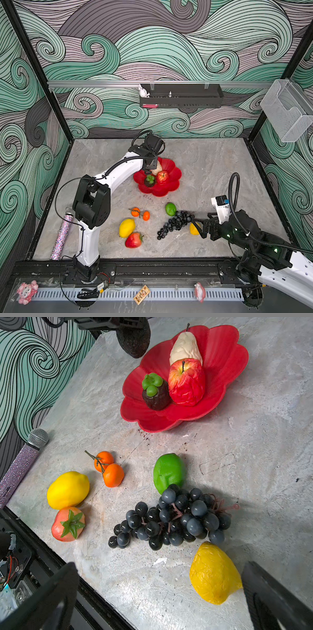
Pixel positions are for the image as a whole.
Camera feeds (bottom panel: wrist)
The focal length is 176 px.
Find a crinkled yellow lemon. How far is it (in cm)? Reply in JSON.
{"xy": [214, 573], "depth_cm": 17.6}
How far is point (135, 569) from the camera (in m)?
0.265
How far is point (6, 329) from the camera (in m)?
0.560
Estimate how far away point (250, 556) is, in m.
0.211
